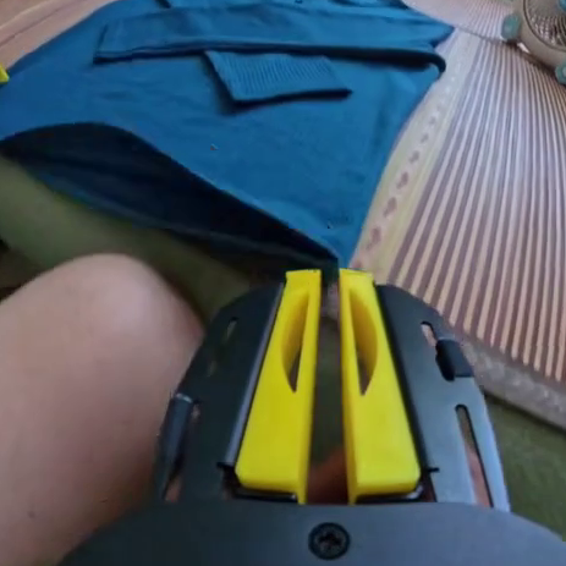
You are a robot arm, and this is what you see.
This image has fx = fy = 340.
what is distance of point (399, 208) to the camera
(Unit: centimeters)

43.6 centimeters

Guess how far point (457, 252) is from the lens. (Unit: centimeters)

40.1 centimeters

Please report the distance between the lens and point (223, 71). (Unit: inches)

22.3 inches

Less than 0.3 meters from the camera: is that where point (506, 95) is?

no

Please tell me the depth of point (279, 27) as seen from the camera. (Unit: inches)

26.4 inches

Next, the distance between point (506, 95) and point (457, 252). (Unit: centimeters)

56.8 centimeters

